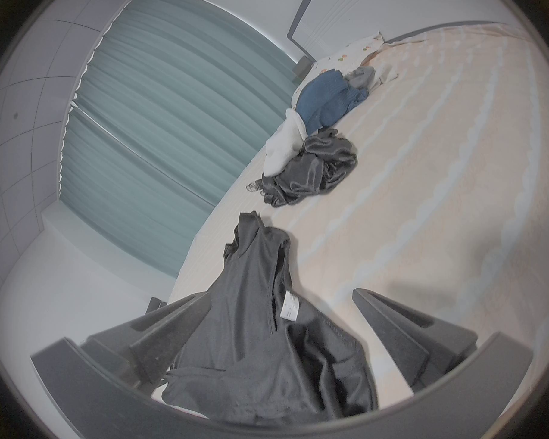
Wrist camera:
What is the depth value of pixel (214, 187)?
~165 cm
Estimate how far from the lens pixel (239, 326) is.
~23 cm
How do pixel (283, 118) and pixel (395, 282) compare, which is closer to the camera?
pixel (395, 282)
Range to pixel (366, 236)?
~15 cm
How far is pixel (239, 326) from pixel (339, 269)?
~19 cm
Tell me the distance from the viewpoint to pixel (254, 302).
~23 cm
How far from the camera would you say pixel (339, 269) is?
~16 cm
